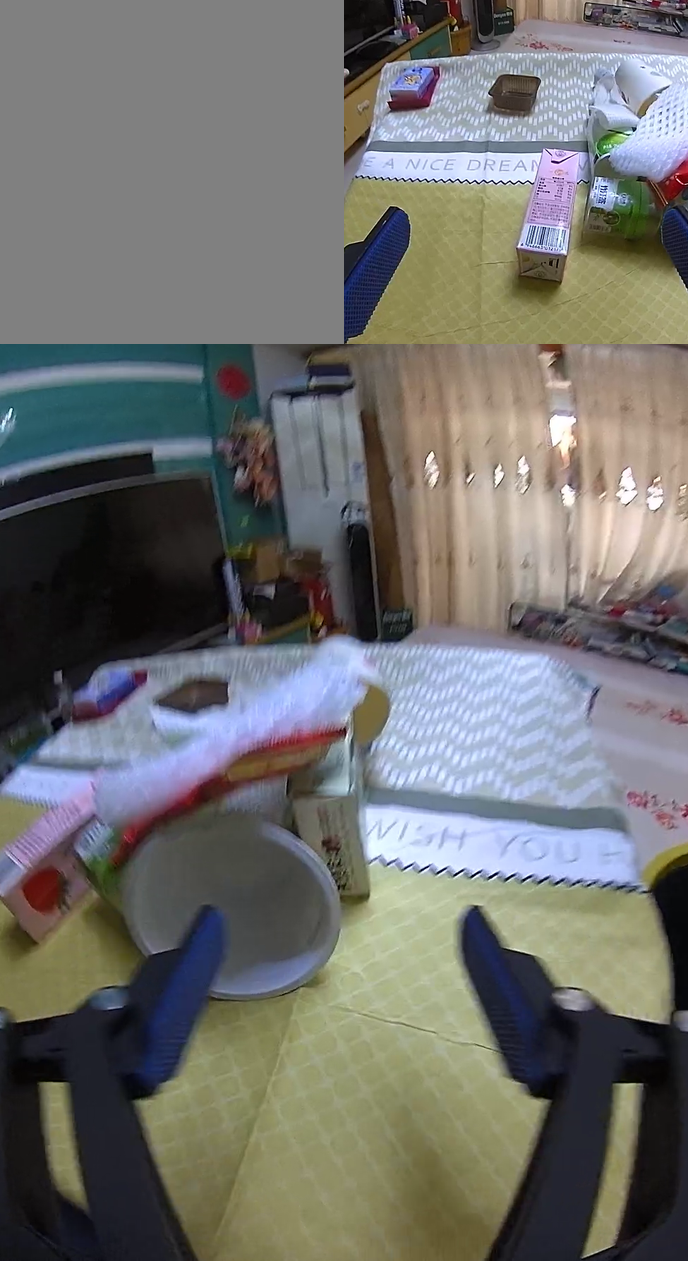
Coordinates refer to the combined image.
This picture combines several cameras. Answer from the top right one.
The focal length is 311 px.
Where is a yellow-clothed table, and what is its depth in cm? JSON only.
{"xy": [484, 322], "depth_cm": 21.3}
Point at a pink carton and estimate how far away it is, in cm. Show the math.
Location: (548, 215)
Edges: (526, 210), (572, 218)
Size in pixels = sqrt((572 - 526)**2 + (218 - 210)**2) = 47 px
Real size ~ 3.8 cm
Depth = focal length * real size / size in pixels = 311 * 3.8 / 47 = 25.1 cm
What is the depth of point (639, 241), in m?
0.28
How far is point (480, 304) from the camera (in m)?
0.23
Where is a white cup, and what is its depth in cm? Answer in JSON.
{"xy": [639, 87], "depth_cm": 38.4}
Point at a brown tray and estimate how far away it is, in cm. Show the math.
Location: (515, 92)
Edges: (488, 91), (536, 95)
Size in pixels = sqrt((536 - 488)**2 + (95 - 91)**2) = 48 px
Real size ~ 7.3 cm
Depth = focal length * real size / size in pixels = 311 * 7.3 / 48 = 47.3 cm
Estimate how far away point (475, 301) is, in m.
0.23
